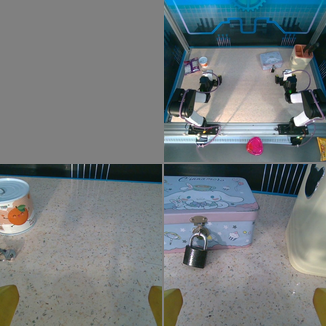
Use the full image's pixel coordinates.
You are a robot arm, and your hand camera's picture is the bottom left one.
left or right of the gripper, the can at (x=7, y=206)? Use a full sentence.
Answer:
The can at (x=7, y=206) lies to the gripper's left.
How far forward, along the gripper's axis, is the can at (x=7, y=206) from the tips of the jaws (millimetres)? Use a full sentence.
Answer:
Along where the gripper points, the separation between its tips and the can at (x=7, y=206) is 116 millimetres.
